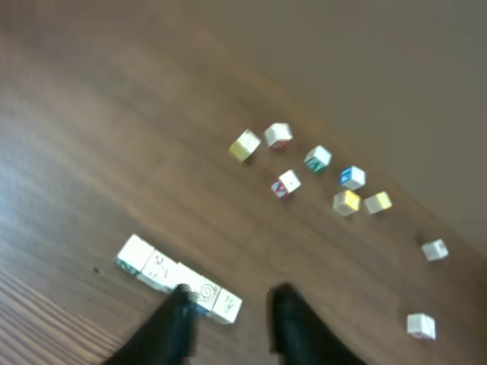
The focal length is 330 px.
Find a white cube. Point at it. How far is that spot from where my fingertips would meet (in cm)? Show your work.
Where the fingertips would meet: at (234, 300), depth ≈ 9.5 cm
White cube: at (420, 320), depth ≈ 53.4 cm
Ahead = object depth − fingertip depth = 53.4 − 9.5 = 43.9 cm
Right of the fingertips ≈ 30.0 cm
Down from the fingertips ≈ 19.1 cm
Distance = √(ahead² + right² + down²) = √(43.9² + 30.0² + 19.1²) = 56.5 cm
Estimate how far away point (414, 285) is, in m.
0.60
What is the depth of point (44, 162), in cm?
37.4
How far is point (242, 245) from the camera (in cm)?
45.6
